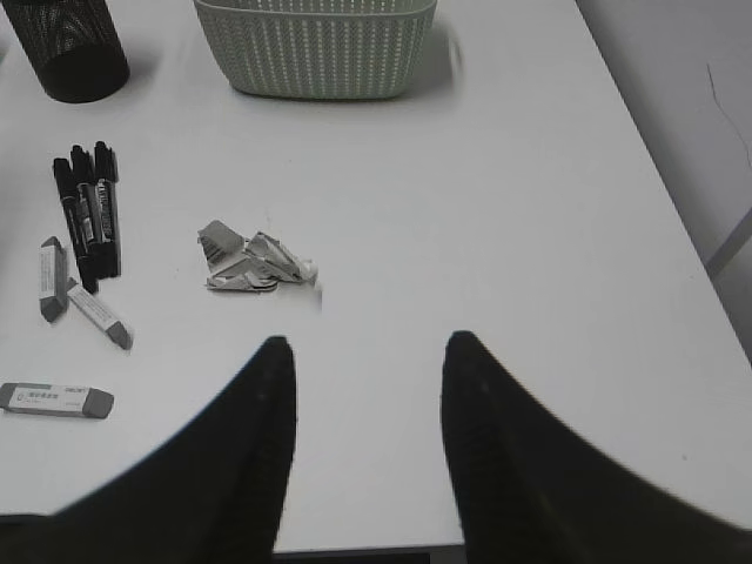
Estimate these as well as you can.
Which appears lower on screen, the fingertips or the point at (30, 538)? The point at (30, 538).
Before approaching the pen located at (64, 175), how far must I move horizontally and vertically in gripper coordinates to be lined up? Left by 22.8 centimetres, down by 5.1 centimetres.
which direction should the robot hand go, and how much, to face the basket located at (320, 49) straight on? Left by 3.5 centimetres, up by 3.5 centimetres.
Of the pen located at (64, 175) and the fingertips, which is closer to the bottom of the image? The fingertips.
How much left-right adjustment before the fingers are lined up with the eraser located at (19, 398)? Left by 20.1 centimetres.
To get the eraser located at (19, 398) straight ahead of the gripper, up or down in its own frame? Down.
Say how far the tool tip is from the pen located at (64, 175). Around 40.9 centimetres.
